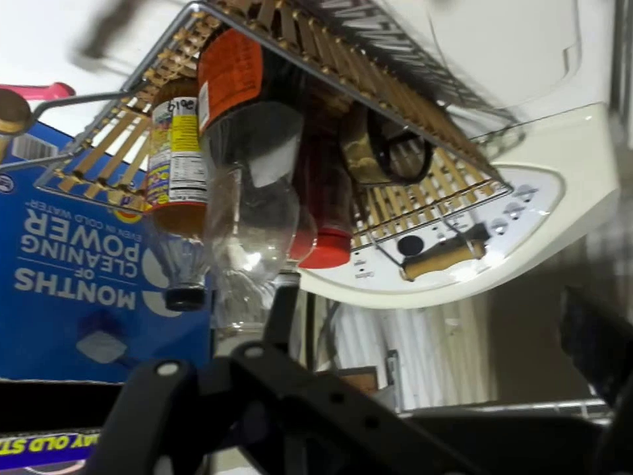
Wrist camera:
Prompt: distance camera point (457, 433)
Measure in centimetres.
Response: Point (457, 433) sits about 8.8 centimetres away.

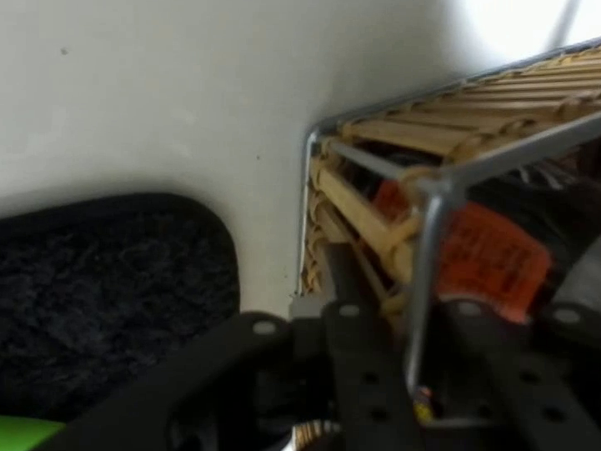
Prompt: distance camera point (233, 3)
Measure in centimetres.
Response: Point (233, 3) sits about 17.3 centimetres away.

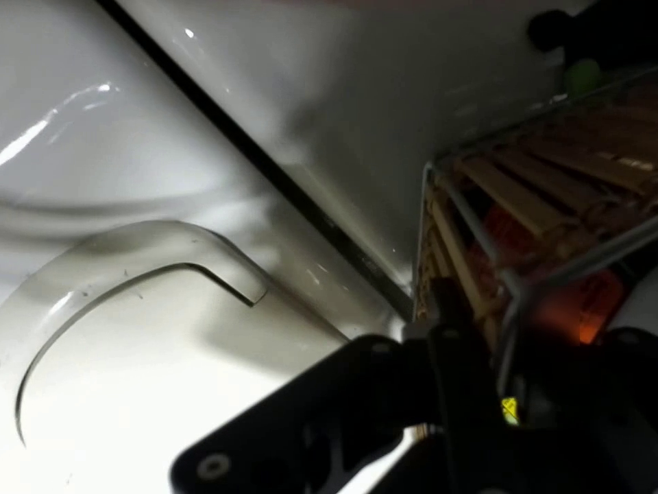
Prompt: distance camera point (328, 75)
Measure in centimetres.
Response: Point (328, 75) sits about 19.5 centimetres away.

